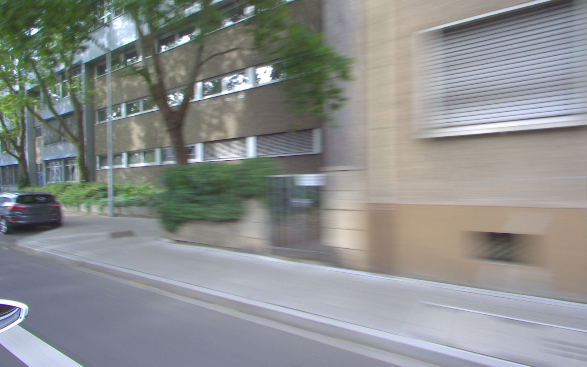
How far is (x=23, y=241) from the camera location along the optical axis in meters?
8.47

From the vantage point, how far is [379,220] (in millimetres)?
4650

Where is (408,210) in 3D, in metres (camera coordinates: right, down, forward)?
(1.70, 0.31, 4.46)

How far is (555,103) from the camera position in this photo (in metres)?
3.61

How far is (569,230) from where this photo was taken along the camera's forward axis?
3.52 m

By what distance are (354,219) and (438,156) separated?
5.03ft

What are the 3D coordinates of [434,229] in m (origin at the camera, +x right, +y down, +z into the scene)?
(1.99, 0.55, 4.25)

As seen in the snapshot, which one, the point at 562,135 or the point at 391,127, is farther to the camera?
the point at 391,127

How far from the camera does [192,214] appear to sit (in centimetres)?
677

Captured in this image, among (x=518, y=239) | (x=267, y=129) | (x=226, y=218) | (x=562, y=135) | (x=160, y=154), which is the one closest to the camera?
(x=562, y=135)

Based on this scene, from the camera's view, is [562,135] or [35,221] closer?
[562,135]

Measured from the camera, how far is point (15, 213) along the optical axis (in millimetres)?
10496

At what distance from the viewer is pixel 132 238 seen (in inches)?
326

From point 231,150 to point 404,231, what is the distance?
48.4 feet

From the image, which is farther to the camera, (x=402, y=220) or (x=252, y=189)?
(x=252, y=189)

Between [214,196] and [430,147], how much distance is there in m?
4.42

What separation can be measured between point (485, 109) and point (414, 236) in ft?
6.26

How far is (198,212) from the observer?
671cm

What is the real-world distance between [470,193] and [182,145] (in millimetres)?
12109

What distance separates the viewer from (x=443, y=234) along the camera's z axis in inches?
165

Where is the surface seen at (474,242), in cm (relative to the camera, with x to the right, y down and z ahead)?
(244, 69, 405)

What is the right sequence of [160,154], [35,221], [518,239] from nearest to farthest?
[518,239]
[35,221]
[160,154]

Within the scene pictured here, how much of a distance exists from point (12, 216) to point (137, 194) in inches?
215
